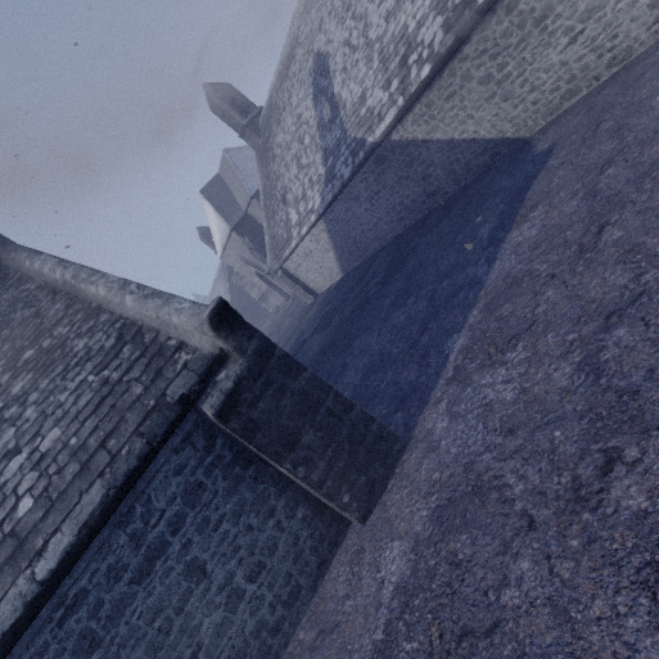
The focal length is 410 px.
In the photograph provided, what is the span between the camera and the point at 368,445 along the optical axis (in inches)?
226

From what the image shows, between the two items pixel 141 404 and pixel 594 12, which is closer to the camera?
pixel 141 404

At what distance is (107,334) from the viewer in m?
6.37

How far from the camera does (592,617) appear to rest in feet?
9.31

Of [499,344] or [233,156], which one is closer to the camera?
[499,344]

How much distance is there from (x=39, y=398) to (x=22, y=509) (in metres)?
1.71

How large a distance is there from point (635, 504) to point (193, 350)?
4.78 metres

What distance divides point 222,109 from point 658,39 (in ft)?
72.1

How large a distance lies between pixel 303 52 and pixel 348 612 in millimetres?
19526

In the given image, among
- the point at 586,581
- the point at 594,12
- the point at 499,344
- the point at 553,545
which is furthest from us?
the point at 594,12

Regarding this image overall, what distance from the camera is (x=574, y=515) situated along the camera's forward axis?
3352 mm

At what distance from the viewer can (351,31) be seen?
13180 millimetres

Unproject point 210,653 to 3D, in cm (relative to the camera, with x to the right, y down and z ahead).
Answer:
(-142, 379, 491)

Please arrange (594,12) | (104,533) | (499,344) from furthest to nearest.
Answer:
(594,12), (499,344), (104,533)

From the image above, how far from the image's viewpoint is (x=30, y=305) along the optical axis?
7.69m

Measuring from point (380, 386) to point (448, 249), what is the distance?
3.92m

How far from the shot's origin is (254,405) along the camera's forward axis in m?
5.23

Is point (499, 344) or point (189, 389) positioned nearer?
point (189, 389)

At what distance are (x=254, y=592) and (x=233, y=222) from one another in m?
30.4

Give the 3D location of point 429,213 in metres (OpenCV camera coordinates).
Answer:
(3.30, -3.88, 13.83)

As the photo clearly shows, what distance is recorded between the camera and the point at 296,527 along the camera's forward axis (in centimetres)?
552

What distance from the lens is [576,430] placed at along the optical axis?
382 centimetres

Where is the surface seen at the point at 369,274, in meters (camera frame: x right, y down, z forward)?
(1.47, -2.13, 15.72)
